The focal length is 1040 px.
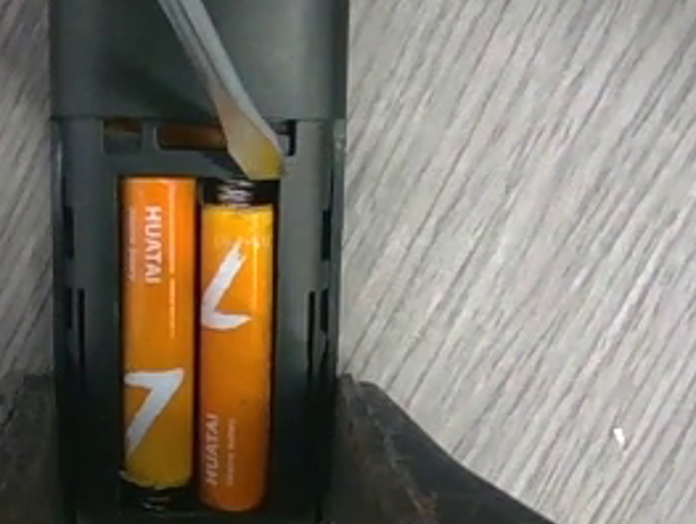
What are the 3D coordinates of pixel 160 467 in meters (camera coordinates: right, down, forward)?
(-0.025, 0.028, 0.138)

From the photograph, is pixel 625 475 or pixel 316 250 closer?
pixel 316 250

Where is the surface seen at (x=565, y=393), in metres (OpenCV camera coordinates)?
(0.032, 0.020, 0.161)

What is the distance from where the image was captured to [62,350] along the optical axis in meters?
0.14

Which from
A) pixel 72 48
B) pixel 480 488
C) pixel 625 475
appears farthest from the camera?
pixel 625 475

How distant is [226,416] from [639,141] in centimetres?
7.3

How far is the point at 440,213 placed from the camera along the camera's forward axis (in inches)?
6.09

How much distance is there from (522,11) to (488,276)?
0.126ft

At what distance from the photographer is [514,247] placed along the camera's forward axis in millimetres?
157

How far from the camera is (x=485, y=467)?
16.1 centimetres

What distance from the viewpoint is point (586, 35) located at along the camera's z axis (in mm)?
154

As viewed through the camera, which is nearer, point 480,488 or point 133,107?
point 480,488

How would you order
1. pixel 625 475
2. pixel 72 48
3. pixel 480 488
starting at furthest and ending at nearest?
1. pixel 625 475
2. pixel 72 48
3. pixel 480 488

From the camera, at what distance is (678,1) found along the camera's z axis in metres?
0.16

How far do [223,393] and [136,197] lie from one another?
2.9 centimetres

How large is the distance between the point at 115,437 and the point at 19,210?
3.6 centimetres

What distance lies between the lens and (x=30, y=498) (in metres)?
0.11

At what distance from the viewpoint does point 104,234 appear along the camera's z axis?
0.14m

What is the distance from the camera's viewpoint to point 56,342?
0.14 meters

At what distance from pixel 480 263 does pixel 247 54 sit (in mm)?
48

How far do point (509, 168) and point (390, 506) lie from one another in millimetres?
72

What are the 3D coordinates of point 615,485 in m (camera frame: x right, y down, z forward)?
(0.041, 0.034, 0.165)

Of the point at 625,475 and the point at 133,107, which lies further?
the point at 625,475
